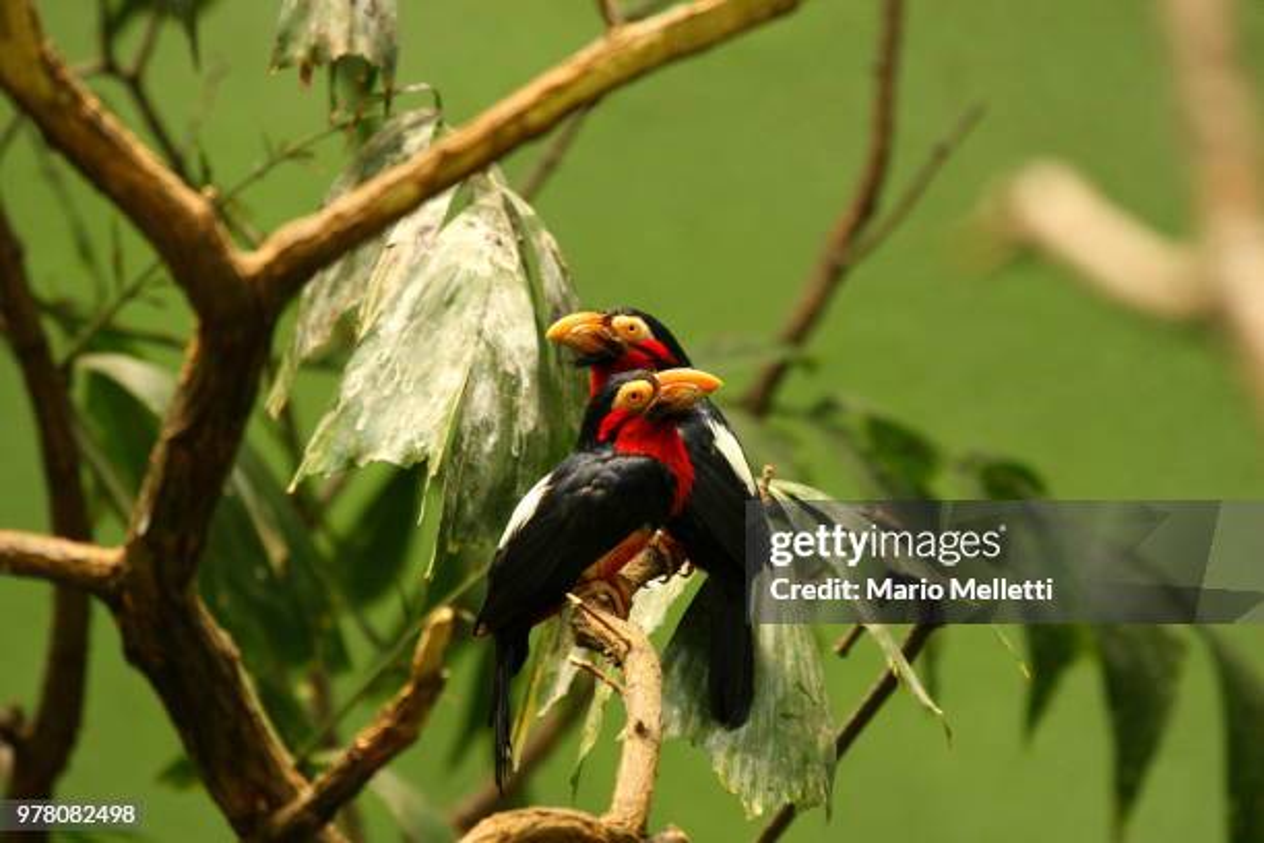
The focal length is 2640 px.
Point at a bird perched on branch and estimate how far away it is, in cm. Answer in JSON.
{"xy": [707, 503], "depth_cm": 143.2}
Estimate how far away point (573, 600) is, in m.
1.403
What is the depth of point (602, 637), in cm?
139.5
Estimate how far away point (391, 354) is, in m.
1.526
